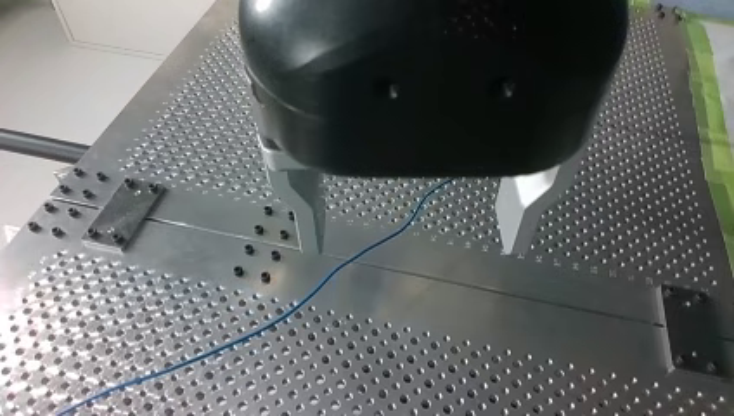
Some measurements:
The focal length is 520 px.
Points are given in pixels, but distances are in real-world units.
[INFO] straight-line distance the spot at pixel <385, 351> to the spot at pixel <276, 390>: 10.8 cm
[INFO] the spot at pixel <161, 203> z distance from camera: 62.0 cm
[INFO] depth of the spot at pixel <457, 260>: 58.6 cm
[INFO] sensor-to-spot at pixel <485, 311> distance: 54.5 cm
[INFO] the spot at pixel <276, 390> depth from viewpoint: 48.2 cm
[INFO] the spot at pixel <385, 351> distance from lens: 51.1 cm
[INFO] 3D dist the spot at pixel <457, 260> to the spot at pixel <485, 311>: 6.7 cm
